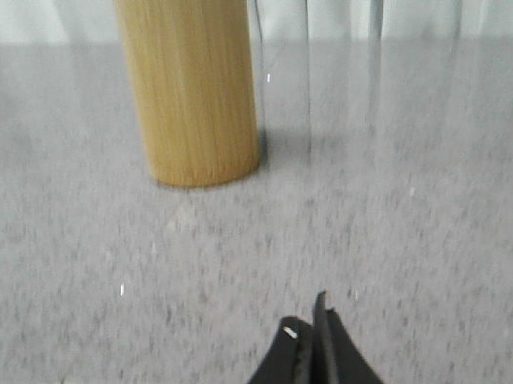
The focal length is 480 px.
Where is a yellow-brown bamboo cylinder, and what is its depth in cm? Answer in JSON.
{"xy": [187, 52], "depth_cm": 27.6}
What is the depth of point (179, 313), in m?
0.22
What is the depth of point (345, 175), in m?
0.33
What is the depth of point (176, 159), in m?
0.31
